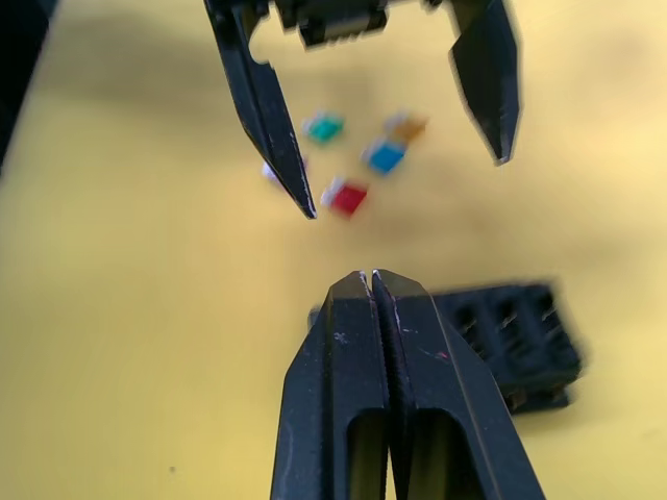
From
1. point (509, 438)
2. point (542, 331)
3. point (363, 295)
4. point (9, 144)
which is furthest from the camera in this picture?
point (9, 144)

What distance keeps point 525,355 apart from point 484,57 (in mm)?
104

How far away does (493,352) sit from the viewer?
12.5 centimetres

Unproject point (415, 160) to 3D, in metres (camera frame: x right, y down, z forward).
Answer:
(0.040, -0.042, 0.202)

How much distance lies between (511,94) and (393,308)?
0.106 m

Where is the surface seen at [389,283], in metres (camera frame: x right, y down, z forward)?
(0.012, 0.008, 0.085)

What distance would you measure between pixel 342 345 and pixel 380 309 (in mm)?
17

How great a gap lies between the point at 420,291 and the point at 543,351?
6.9cm

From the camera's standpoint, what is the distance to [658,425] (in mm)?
138

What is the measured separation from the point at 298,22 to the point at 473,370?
0.431 feet

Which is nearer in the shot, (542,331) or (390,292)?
(390,292)

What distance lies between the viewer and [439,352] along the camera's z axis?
0.066 metres

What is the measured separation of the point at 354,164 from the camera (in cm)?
20.3

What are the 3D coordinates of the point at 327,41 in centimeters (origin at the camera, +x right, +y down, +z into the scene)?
(-0.2, -7.7, 15.1)

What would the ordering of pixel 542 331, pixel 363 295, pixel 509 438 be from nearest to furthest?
1. pixel 509 438
2. pixel 363 295
3. pixel 542 331

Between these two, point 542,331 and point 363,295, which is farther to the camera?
point 542,331

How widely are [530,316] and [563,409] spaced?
4.3cm

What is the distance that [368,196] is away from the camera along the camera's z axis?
0.194m

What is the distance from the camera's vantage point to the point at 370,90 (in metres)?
0.222

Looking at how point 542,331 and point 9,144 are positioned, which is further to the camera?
point 9,144

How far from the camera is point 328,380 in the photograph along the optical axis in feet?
0.204

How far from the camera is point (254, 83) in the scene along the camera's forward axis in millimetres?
127

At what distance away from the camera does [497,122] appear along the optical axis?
0.144 meters
